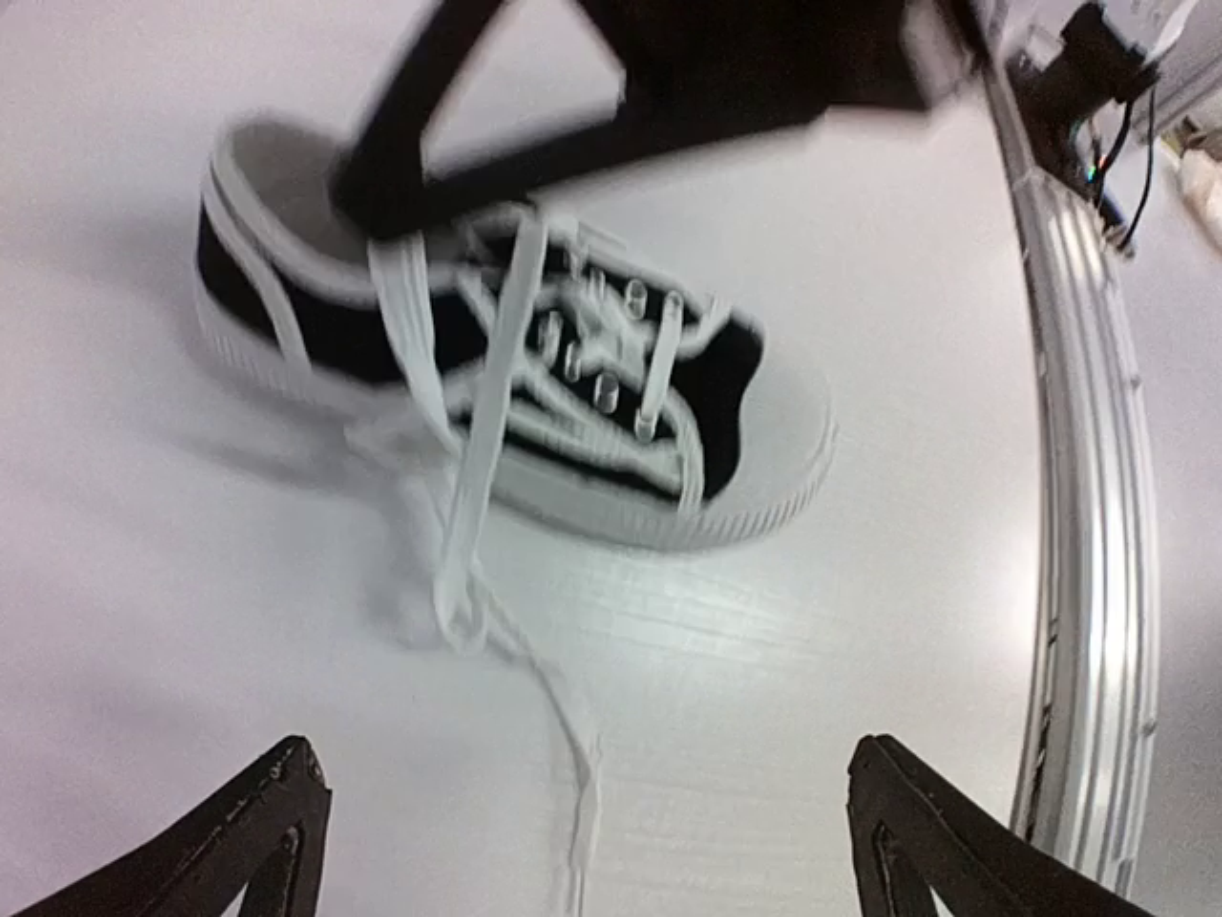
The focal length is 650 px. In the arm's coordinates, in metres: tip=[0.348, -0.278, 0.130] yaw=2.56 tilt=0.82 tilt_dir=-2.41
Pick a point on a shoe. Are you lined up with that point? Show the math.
Shoe: at (659, 434)
Spot straight below the gripper: (494, 721)
Error right in the picture ≈ 0.045 m
Error up in the picture ≈ 0.092 m
Picture right, in the arm's axes = (cos(yaw), sin(yaw)) = (cos(2.56), sin(2.56)) = (-0.836, 0.549)
Picture up, in the arm's axes = (-sin(yaw), cos(yaw)) = (-0.549, -0.836)
Move = error right × picture right + error up × picture up = 0.045 × (-0.836, 0.549) + 0.092 × (-0.549, -0.836) = (-0.088, -0.052) m
Target = tip + move = (0.348, -0.278) + (-0.088, -0.052) = (0.260, -0.330) m
Distance to move = √((-0.088)² + (-0.052)²) = 0.102 m
Lined up (within 0.02 m)? 0.102 ≥ 0.02, so no
